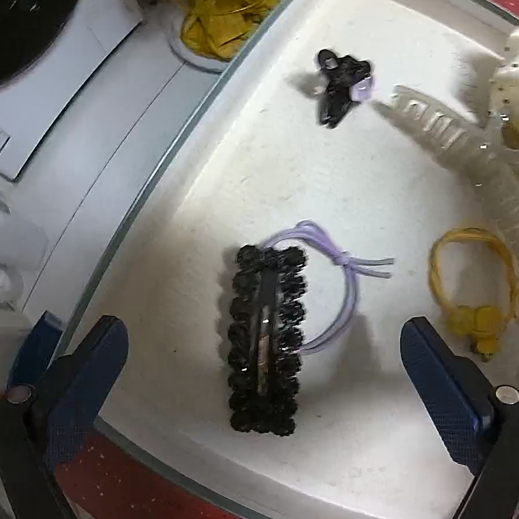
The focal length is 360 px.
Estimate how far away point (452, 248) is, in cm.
15.2
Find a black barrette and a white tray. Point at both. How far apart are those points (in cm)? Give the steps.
Black barrette: pixel (264, 335), depth ≈ 13.3 cm
White tray: pixel (364, 478), depth ≈ 12.8 cm
Gap across the image ≈ 8.7 cm
Depth gap = 13.3 - 12.8 = 0.5 cm
Total distance = sqrt(gap across the image^2 + depth gap^2) = sqrt(8.7^2 + 0.5^2) = 8.7 cm
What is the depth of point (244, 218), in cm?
16.2
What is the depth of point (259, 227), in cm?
16.0
